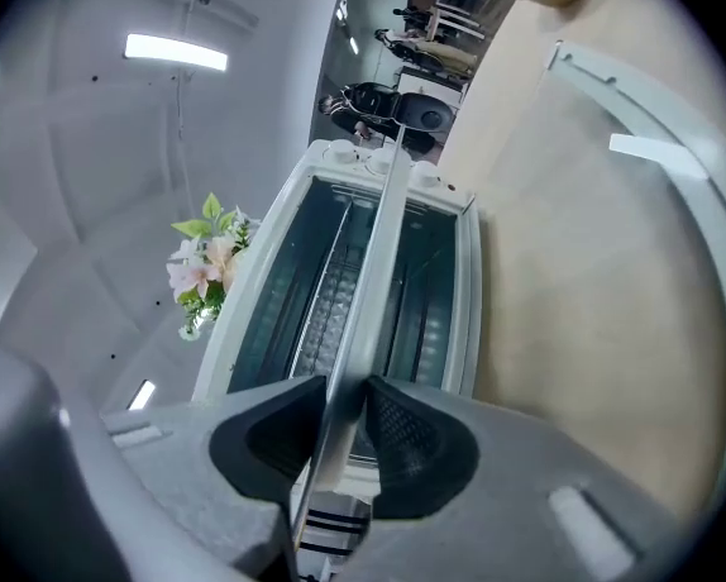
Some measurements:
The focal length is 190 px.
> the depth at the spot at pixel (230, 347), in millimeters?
158mm.
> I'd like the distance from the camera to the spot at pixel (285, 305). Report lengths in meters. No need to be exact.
Roughly 0.25m from the viewpoint.
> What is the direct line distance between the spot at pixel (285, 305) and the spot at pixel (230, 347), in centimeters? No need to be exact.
Around 10cm.
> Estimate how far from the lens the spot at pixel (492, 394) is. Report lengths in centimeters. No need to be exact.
Maybe 15cm.
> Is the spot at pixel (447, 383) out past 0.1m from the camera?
Yes
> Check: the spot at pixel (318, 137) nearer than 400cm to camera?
Yes
